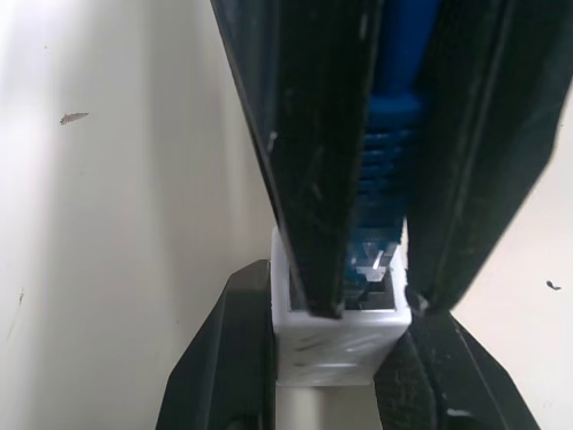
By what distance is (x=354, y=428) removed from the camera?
86 mm

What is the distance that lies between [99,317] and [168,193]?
1.26 inches

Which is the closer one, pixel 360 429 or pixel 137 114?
pixel 360 429

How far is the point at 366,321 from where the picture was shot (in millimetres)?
67

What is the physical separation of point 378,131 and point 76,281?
3.00 inches

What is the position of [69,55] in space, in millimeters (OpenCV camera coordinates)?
(-58, -43, 121)

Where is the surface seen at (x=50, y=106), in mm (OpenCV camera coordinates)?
(-60, -27, 114)

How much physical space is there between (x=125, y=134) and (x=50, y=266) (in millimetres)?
37

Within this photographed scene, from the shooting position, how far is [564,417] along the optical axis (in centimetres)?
9.3

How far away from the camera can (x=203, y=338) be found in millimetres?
67

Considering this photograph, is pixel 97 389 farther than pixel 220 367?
Yes

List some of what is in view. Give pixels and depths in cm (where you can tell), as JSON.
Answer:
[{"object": "blue cable", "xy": [387, 174]}, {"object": "small white coupler", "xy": [338, 348], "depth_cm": 7.4}]

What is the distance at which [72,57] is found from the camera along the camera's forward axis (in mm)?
121

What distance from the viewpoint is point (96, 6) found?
129 millimetres

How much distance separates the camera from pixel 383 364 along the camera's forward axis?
7.8cm

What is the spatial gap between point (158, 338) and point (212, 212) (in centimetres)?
3.1

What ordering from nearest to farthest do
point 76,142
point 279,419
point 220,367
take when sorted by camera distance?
1. point 220,367
2. point 279,419
3. point 76,142

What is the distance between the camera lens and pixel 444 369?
0.06 metres
